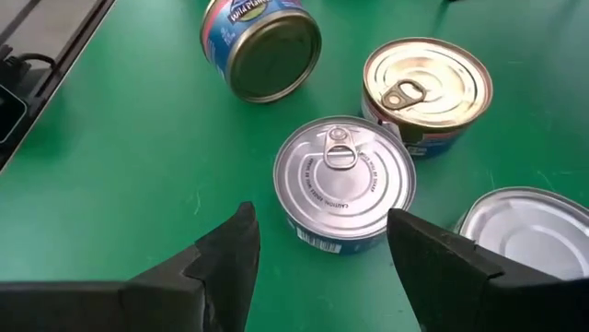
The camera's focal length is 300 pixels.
**Is the gold-lidded can at pixel (428, 88)'s width bigger than 60 millimeters? Answer yes or no.**
Yes.

**What is the distance between the camera and the gold-lidded can at pixel (428, 88)? Use mm. Tell me briefly.**
It's roughly 203 millimeters from the lens.

**From this vantage point, how far off is the upright silver can at pixel (345, 180)? Use mm. Tell me briefly.**
The upright silver can at pixel (345, 180) sits about 184 millimeters away.

